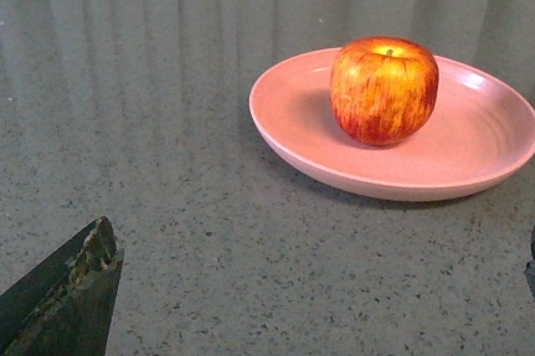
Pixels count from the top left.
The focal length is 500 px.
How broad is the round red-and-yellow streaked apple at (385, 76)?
Approx. 2.6 in
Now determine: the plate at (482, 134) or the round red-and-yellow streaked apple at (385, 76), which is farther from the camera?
The plate
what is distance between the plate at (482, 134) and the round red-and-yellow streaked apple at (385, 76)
Approx. 3.9 in
